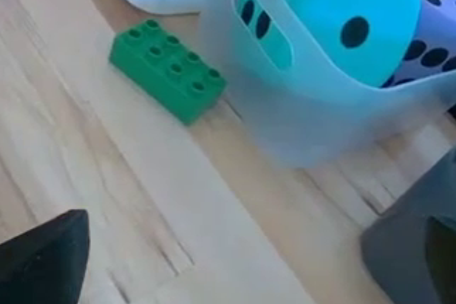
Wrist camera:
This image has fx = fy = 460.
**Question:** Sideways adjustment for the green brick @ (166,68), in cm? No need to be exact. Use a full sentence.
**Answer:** The side offset from the fingertips to the green brick @ (166,68) works out to 4 centimeters left.

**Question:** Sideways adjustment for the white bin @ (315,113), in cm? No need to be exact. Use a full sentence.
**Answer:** The side offset from the fingertips to the white bin @ (315,113) works out to 4 centimeters right.

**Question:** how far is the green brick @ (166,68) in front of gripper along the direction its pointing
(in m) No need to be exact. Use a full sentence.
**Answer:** For the fingertips to be even with the green brick @ (166,68), the arm must advance 0.17 meters.

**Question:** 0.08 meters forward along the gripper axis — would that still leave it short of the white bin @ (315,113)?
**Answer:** Yep

